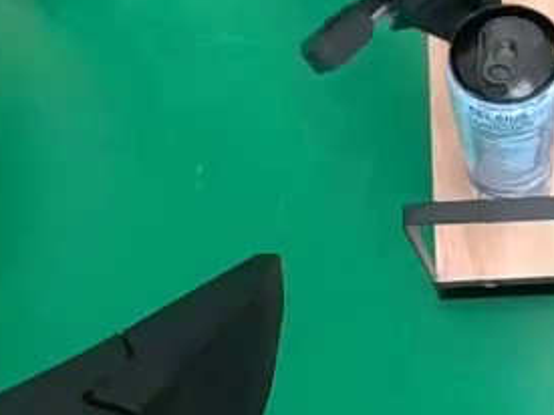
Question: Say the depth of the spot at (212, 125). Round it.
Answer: Maybe 57 cm.

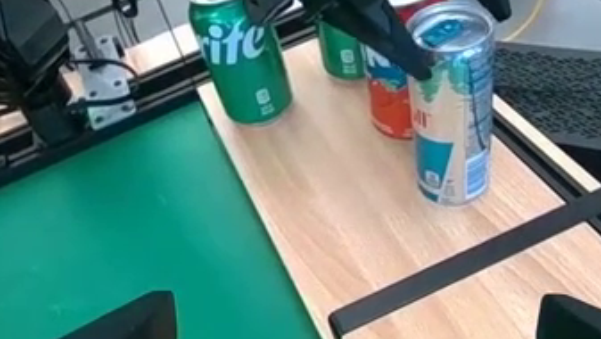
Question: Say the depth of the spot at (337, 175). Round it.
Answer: Maybe 47 cm.

